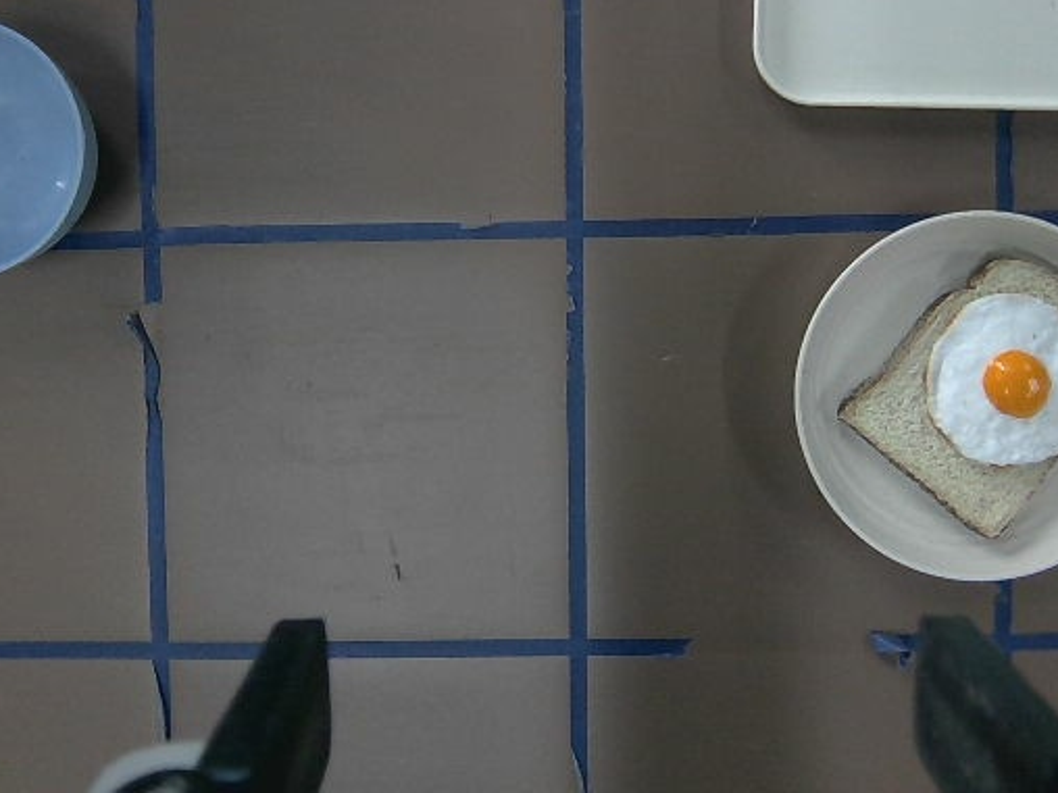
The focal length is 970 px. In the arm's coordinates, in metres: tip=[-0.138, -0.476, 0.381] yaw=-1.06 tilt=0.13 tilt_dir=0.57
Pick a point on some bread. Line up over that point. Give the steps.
Bread: at (888, 413)
Going straight down, the gripper lands at: (573, 411)
Error right in the image ≈ 0.169 m
Error up in the image ≈ -0.002 m
Image right, in the arm's axes = (cos(yaw), sin(yaw)) = (cos(-1.06), sin(-1.06)) = (0.489, -0.872)
Image up, in the arm's axes = (-sin(yaw), cos(yaw)) = (0.872, 0.489)
Move = error right × image right + error up × image up = 0.169 × (0.489, -0.872) + (-0.002) × (0.872, 0.489) = (0.081, -0.148) m
Goal = tip + move = (-0.138, -0.476) + (0.081, -0.148) = (-0.057, -0.624) m
Length of the move = √(0.081² + (-0.148)²) = 0.169 m
Already lined up (within 0.02 m)? 0.169 ≥ 0.02, so no
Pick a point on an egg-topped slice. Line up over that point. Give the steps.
Egg-topped slice: at (1013, 375)
Going straight down, the gripper lands at: (573, 411)
Error right in the image ≈ 0.231 m
Error up in the image ≈ 0.019 m
Image right, in the arm's axes = (cos(yaw), sin(yaw)) = (cos(-1.06), sin(-1.06)) = (0.489, -0.872)
Image up, in the arm's axes = (-sin(yaw), cos(yaw)) = (0.872, 0.489)
Move = error right × image right + error up × image up = 0.231 × (0.489, -0.872) + 0.019 × (0.872, 0.489) = (0.130, -0.192) m
Goal = tip + move = (-0.138, -0.476) + (0.130, -0.192) = (-0.008, -0.668) m
Length of the move = √(0.130² + (-0.192)²) = 0.232 m
Already lined up (within 0.02 m)? 0.232 ≥ 0.02, so no
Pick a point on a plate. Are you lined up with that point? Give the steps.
Plate: at (923, 261)
Going straight down, the gripper lands at: (573, 411)
Error right in the image ≈ 0.192 m
Error up in the image ≈ 0.080 m
Image right, in the arm's axes = (cos(yaw), sin(yaw)) = (cos(-1.06), sin(-1.06)) = (0.489, -0.872)
Image up, in the arm's axes = (-sin(yaw), cos(yaw)) = (0.872, 0.489)
Move = error right × image right + error up × image up = 0.192 × (0.489, -0.872) + 0.080 × (0.872, 0.489) = (0.164, -0.128) m
Goal = tip + move = (-0.138, -0.476) + (0.164, -0.128) = (0.026, -0.604) m
Length of the move = √(0.164² + (-0.128)²) = 0.208 m
Lined up (within 0.02 m)? 0.208 ≥ 0.02, so no
